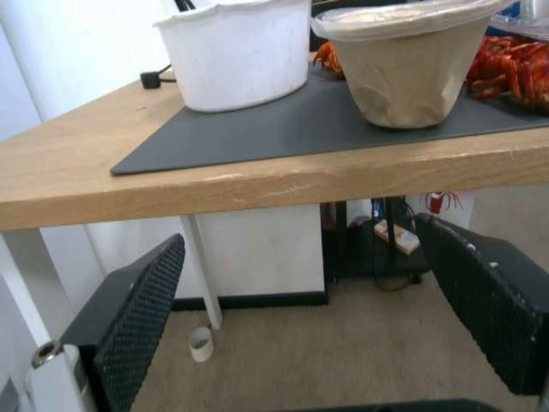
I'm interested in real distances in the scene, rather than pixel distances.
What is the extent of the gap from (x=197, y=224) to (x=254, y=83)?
2.547ft

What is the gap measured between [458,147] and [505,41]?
16.6 cm

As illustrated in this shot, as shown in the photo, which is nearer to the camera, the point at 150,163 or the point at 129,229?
the point at 150,163

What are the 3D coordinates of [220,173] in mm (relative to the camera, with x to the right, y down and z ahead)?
(-42, -20, 215)

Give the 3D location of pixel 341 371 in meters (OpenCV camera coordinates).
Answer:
(0.221, 0.403, 0.916)

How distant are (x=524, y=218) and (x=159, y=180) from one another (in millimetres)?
1670

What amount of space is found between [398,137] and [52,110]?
1082 millimetres

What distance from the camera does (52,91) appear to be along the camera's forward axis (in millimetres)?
871

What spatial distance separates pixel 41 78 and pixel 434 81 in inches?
43.36

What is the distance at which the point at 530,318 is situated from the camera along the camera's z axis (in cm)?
6.6

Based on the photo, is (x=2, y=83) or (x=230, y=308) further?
(x=230, y=308)

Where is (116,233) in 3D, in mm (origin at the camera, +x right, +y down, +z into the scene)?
(-638, 76, 1113)

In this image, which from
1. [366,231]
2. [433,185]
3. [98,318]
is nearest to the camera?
[98,318]

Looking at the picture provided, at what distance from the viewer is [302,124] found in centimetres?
27.0

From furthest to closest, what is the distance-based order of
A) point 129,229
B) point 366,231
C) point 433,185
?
point 366,231 > point 129,229 > point 433,185

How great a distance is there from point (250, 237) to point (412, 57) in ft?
2.985

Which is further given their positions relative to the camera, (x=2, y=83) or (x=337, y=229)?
(x=337, y=229)

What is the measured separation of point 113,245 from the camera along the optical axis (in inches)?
44.48

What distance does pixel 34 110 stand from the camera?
852 mm

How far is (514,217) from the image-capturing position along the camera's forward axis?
131.1 centimetres

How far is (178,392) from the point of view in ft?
3.089

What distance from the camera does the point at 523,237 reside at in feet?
3.977

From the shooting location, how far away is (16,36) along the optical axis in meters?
0.818
